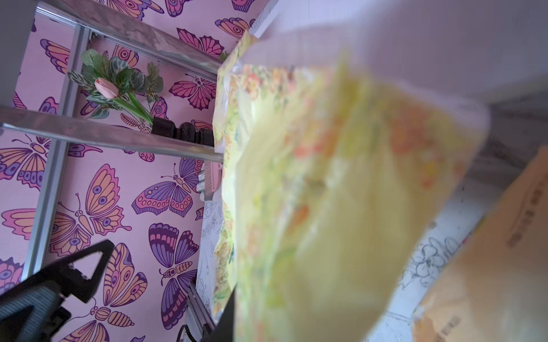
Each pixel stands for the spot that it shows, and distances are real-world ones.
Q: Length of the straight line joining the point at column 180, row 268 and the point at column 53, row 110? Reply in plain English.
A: I get 57.4 centimeters.
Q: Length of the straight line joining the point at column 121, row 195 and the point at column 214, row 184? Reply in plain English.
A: I get 30.5 centimeters.
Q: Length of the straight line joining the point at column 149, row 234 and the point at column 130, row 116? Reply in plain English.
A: I get 36.5 centimeters.
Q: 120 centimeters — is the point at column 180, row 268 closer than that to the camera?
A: yes
